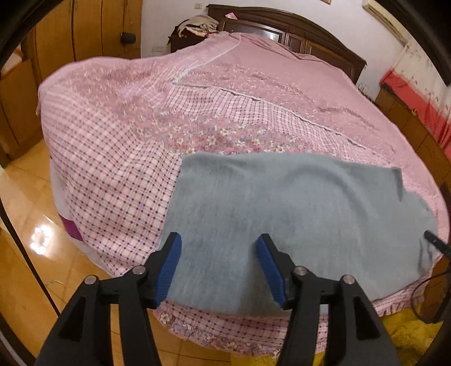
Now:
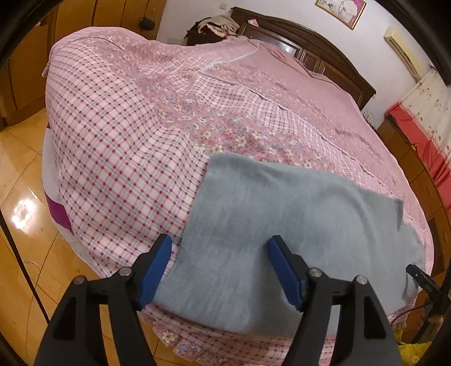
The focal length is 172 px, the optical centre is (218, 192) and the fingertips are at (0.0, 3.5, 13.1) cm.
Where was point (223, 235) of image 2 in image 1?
[196, 224]
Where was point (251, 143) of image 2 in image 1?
[220, 140]
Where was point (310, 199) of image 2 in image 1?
[277, 181]
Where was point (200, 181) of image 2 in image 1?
[176, 181]
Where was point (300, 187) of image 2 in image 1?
[266, 172]
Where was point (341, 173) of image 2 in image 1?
[322, 151]
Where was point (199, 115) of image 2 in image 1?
[174, 124]
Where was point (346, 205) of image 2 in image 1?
[322, 182]
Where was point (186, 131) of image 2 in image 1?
[160, 142]
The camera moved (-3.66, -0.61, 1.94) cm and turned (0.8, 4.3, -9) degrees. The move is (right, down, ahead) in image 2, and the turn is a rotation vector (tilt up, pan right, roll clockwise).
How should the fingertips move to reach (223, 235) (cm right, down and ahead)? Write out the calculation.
In image 1: (196, 224)
Lens distortion: small
Corrected for the turn = (196, 224) rotated by (-0.8, -4.3, 9) degrees = (178, 222)
Disparity in x = 178 - 223 = -45 px
Pixels from centre = 178 - 218 = -40 px
Depth = (focal length × move right - pixels from centre × move ahead) / disparity = (172 × (-3.66) - (-40) × 1.94) / (-45) = (-629.52 - (-77.6)) / (-45) = -551.92 / (-45) = 12.3 cm
Right of the camera = (x - centre x) × depth / focal length = (223 - 218) × 12.3 / 172 = 0.4 cm
Down from the camera = (y - centre y) × depth / focal length = (235 - 192) × 12.3 / 172 = 3.1 cm
Offset = (right, down, depth) - fingertips = (0.4, 3.1, 12.3) - (0.0, 3.5, 13.1) = (0.4, -0.4, -0.8) cm
If I closed now, would that point be between the fingertips? yes
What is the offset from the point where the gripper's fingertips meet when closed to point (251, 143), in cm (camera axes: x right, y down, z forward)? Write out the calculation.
In image 1: (220, 140)
Lens distortion: small
Corrected for the turn = (220, 140) rotated by (-0.8, -4.3, 9) degrees = (215, 143)
Disparity in x = 215 - 251 = -36 px
Pixels from centre = 215 - 218 = -3 px
Depth = (focal length × move right - pixels from centre × move ahead) / disparity = (172 × (-3.66) - (-3) × 1.94) / (-36) = (-629.52 - (-5.82)) / (-36) = -623.7 / (-36) = 17.3 cm
Right of the camera ≈ 3.4 cm
Down from the camera ≈ -5.1 cm
Offset = (right, down, depth) - fingertips = (3.4, -5.1, 17.3) - (0.0, 3.5, 13.1) = (3.4, -8.6, 4.2) cm
If I closed now, would that point be between the fingertips? no
